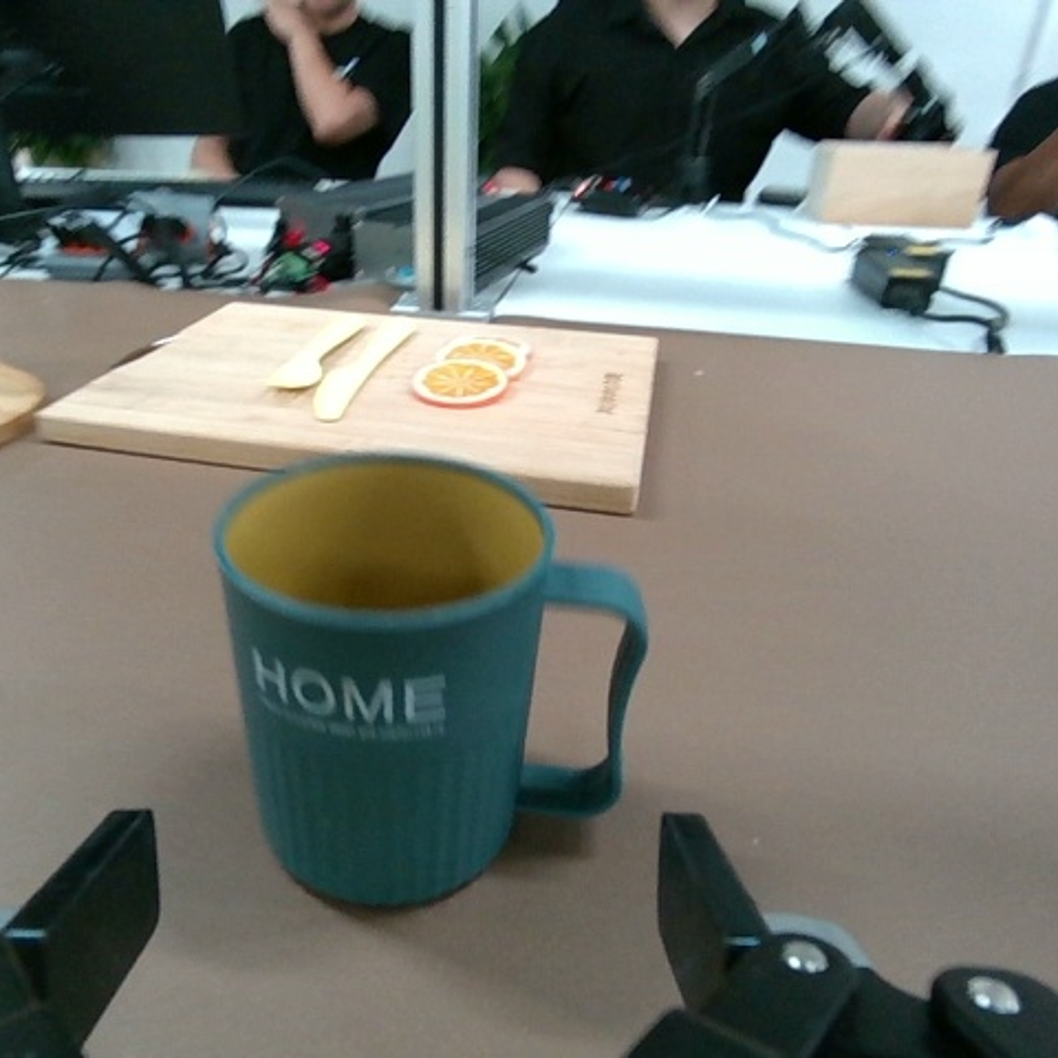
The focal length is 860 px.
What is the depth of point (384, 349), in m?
0.56
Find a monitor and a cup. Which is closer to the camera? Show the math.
Monitor: at (1, 67), depth ≈ 97.3 cm
Cup: at (393, 583), depth ≈ 23.5 cm
Depths: 23.5 < 97.3
Closer to the camera: cup
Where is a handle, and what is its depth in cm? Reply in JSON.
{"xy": [558, 792], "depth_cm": 24.8}
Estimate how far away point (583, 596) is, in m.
0.21
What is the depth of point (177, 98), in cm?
98.1
